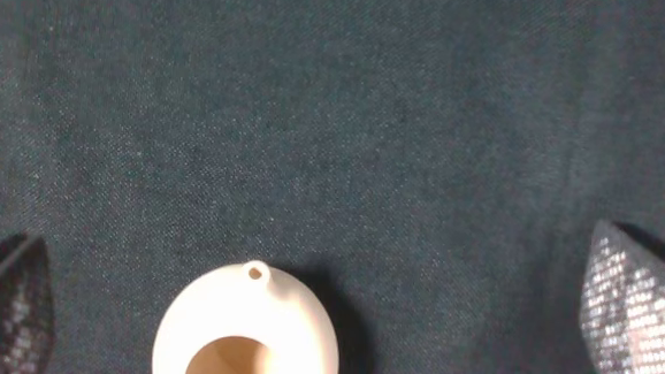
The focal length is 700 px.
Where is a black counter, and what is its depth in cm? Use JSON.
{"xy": [446, 111], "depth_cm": 35.3}
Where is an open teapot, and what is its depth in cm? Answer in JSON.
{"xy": [245, 333], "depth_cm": 30.7}
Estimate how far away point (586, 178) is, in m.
0.35
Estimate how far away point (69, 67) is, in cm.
36.6
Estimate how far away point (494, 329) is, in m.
0.36
